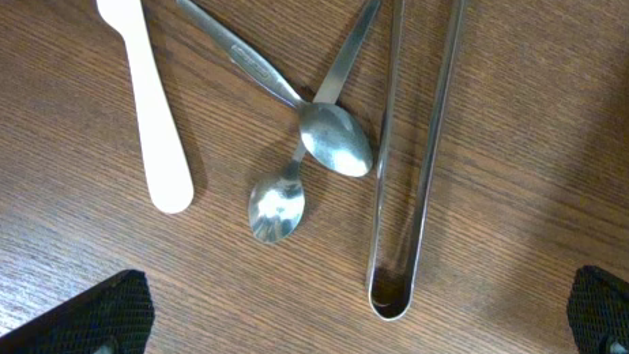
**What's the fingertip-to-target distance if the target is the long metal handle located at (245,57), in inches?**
6.5

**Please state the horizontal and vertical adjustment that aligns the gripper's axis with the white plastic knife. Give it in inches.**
left 4.9, then up 1.4

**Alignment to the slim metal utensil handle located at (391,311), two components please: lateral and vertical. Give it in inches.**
right 0.6, then down 4.3

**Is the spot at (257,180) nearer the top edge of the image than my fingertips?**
yes

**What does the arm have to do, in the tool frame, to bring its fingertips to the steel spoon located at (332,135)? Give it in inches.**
left 0.6, then down 1.0, then forward 5.0

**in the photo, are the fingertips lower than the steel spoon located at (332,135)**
yes

